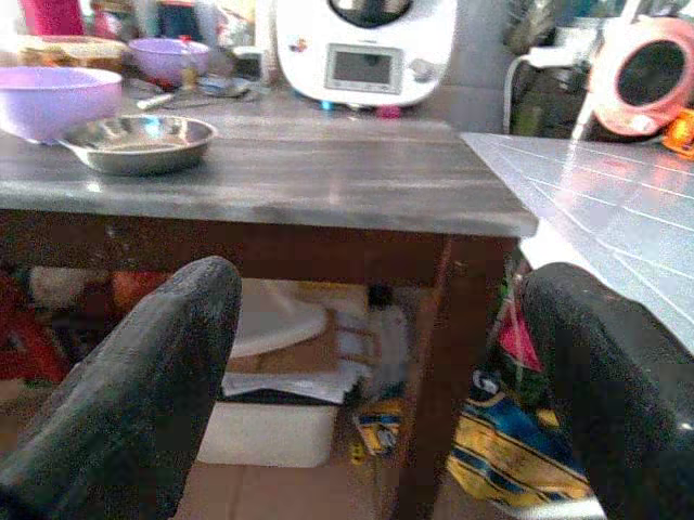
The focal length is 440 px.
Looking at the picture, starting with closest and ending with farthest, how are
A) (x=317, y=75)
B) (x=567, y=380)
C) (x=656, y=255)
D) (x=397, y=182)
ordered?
(x=567, y=380), (x=656, y=255), (x=397, y=182), (x=317, y=75)

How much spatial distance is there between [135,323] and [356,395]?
31.94 inches

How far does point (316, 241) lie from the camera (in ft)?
1.292

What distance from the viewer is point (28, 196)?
14.33 inches

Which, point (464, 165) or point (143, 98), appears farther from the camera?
point (143, 98)

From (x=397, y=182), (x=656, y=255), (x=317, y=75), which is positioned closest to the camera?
(x=656, y=255)

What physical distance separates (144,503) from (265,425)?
0.834 meters

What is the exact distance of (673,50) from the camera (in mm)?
596

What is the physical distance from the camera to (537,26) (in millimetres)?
779

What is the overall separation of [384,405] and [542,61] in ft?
2.308

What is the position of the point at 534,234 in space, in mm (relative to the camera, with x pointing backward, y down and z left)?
(-374, -16, -162)

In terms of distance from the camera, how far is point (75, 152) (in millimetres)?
399

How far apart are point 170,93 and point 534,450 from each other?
2.722 feet

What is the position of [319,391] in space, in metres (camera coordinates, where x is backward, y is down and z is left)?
(-0.785, 0.250, 0.046)

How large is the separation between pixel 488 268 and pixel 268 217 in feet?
0.683

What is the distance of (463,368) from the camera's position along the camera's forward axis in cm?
47.4

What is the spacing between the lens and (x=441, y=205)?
0.381 m

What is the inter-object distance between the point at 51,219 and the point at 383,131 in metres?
0.419

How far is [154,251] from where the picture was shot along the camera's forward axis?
0.406m

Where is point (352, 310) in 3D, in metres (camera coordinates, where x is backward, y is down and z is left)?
(-0.950, 0.125, -0.017)

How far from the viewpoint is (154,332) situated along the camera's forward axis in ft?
0.220

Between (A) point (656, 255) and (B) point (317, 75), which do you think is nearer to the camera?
(A) point (656, 255)
